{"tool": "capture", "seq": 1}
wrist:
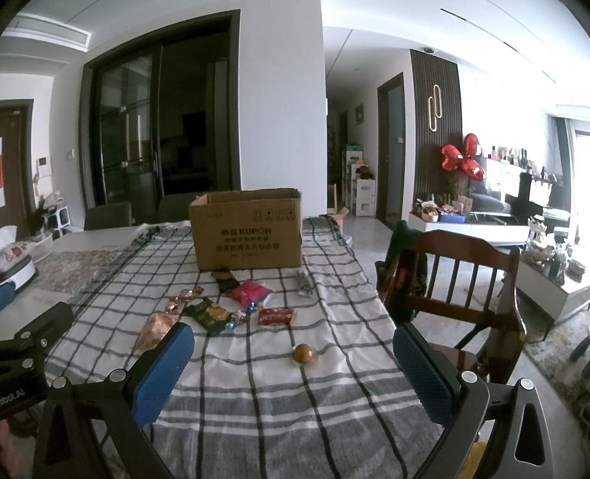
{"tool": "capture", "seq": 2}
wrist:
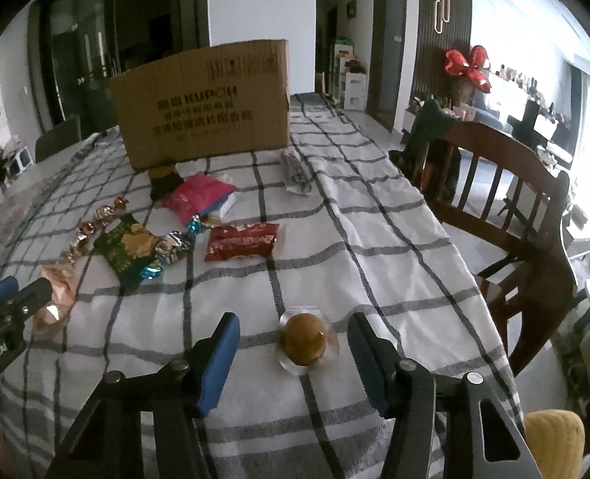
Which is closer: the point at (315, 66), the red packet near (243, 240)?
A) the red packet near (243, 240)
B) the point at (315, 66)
A) the red packet near (243, 240)
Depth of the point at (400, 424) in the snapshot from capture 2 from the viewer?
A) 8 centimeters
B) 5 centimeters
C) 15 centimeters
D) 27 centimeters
B) 5 centimeters
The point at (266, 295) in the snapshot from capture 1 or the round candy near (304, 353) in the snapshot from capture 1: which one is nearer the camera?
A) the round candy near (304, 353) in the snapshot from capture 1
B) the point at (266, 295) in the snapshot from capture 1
A) the round candy near (304, 353) in the snapshot from capture 1
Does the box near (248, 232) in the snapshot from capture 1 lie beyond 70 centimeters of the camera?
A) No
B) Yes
A) No
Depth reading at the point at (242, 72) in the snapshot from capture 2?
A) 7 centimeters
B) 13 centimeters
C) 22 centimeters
C) 22 centimeters
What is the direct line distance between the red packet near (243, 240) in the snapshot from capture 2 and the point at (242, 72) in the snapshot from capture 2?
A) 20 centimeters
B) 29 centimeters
A) 20 centimeters
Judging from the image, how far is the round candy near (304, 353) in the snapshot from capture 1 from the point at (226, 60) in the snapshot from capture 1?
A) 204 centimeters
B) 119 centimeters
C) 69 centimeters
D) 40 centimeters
A) 204 centimeters
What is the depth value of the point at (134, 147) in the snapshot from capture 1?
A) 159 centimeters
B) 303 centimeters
A) 159 centimeters
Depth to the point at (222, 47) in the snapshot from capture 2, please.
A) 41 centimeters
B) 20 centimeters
B) 20 centimeters
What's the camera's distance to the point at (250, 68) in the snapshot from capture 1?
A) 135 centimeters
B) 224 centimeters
A) 135 centimeters
